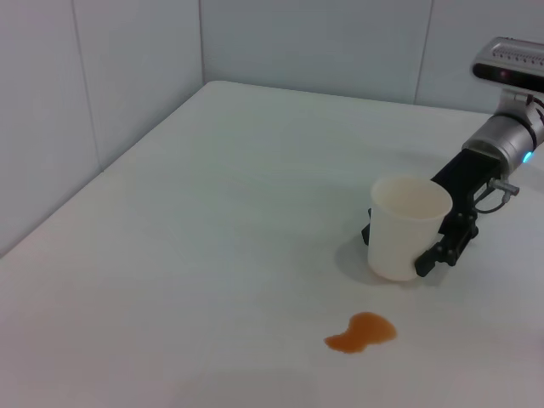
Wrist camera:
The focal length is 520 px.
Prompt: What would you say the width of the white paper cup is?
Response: 5.8cm

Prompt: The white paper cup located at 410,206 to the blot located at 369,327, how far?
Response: 12.5cm

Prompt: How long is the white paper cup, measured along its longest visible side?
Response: 9.7cm

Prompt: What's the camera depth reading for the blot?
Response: 44.1cm

